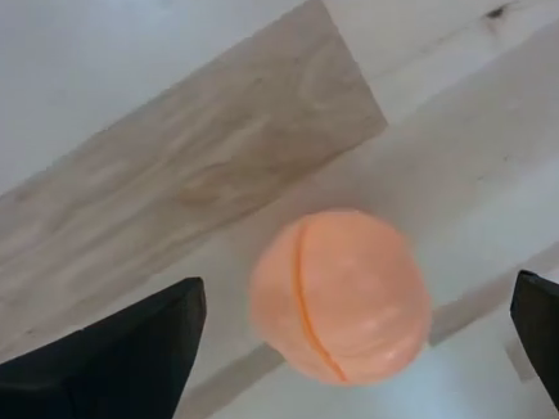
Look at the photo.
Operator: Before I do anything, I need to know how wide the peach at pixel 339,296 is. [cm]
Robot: approximately 4.9 cm
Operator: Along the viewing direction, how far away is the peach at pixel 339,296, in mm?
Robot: approximately 107 mm
